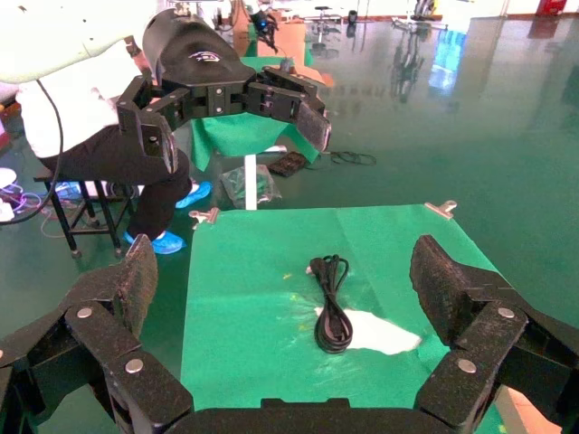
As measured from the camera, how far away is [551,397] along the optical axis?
0.098m

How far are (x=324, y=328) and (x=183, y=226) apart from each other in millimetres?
1231

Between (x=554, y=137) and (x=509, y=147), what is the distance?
393mm

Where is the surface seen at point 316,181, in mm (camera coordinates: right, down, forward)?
(143, -199, 2237)

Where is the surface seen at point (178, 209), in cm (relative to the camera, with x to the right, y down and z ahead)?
(-52.4, -3.6, 182.4)

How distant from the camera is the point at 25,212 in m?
1.640

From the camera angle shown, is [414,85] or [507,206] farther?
[414,85]

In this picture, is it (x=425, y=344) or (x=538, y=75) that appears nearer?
(x=425, y=344)

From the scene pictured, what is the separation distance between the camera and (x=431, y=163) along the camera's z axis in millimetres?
2475

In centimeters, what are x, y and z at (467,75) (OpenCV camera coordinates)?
(167.5, -134.2, 389.4)

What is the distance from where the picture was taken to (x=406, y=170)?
2398 millimetres

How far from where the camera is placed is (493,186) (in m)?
2.290

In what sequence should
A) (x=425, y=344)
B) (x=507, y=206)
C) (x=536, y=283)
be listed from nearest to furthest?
1. (x=425, y=344)
2. (x=536, y=283)
3. (x=507, y=206)

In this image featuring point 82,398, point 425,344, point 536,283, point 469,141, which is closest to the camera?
point 425,344

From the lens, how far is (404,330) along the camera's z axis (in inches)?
24.81

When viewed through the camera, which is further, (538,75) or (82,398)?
(538,75)

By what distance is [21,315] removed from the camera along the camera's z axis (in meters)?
1.258

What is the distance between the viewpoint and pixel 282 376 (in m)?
0.546

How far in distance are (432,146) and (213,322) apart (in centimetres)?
237.3

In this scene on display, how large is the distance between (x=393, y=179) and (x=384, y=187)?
0.114 metres

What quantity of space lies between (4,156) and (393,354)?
7.856ft

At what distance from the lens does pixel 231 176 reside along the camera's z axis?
2061mm

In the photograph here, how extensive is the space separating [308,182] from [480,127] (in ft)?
4.967
